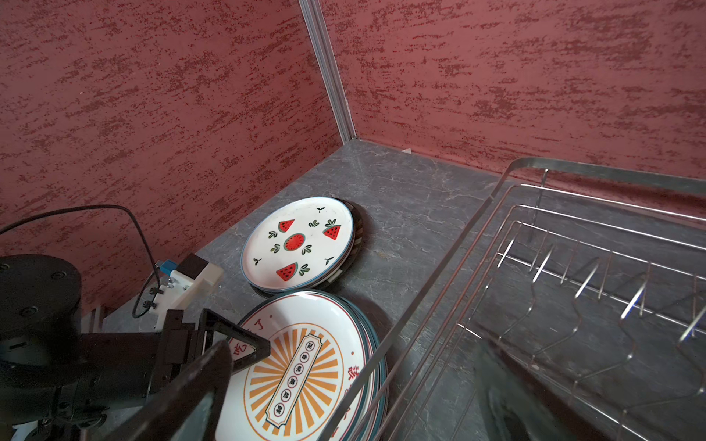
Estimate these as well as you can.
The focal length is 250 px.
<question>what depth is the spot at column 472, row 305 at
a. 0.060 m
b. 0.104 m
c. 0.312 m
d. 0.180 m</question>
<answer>c. 0.312 m</answer>
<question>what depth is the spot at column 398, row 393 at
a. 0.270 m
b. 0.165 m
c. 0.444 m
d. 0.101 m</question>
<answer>a. 0.270 m</answer>
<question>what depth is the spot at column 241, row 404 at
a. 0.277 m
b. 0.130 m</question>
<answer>a. 0.277 m</answer>
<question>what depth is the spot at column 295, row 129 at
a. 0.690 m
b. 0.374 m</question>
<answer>a. 0.690 m</answer>
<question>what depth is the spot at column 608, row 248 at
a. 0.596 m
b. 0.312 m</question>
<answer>b. 0.312 m</answer>
